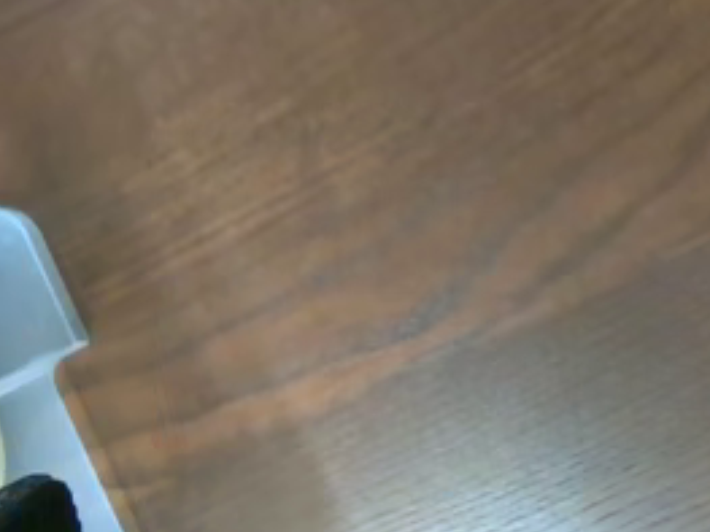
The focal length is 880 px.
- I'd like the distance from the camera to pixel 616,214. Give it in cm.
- 31.5 cm
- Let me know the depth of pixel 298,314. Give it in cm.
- 35.4 cm
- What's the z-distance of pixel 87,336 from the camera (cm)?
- 38.0 cm
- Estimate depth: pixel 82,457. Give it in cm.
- 38.5 cm
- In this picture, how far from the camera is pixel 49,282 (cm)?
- 38.0 cm
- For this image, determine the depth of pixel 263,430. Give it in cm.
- 36.3 cm
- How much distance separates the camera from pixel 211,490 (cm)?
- 37.1 cm
